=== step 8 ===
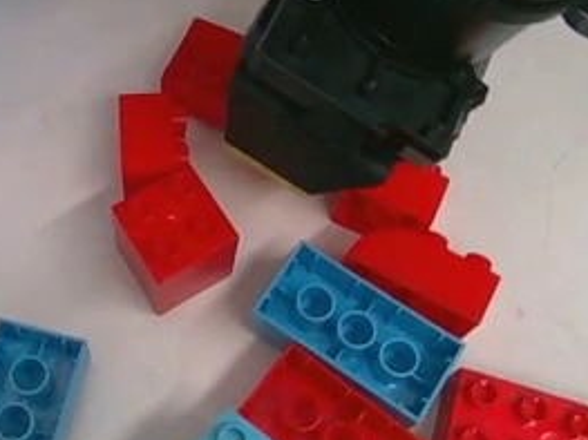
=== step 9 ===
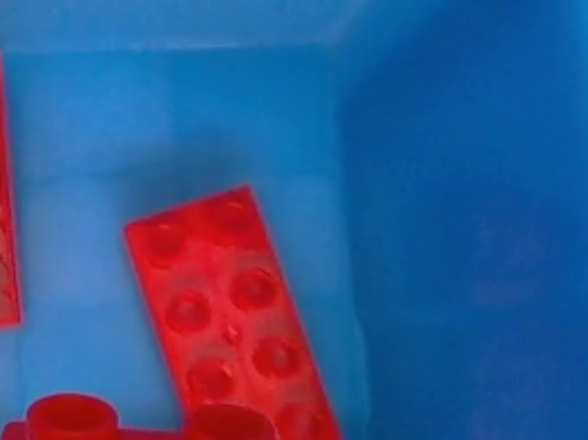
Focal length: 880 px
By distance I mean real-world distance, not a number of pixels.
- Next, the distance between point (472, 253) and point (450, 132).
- 2.3 cm.
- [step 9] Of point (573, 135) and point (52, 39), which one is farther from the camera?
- Point (52, 39).
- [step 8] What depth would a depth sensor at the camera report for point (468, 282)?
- 30.3 cm.
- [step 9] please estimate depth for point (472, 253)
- 16.6 cm.
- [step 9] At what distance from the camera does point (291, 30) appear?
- 21.8 cm.
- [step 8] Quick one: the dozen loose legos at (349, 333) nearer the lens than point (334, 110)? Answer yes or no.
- No.
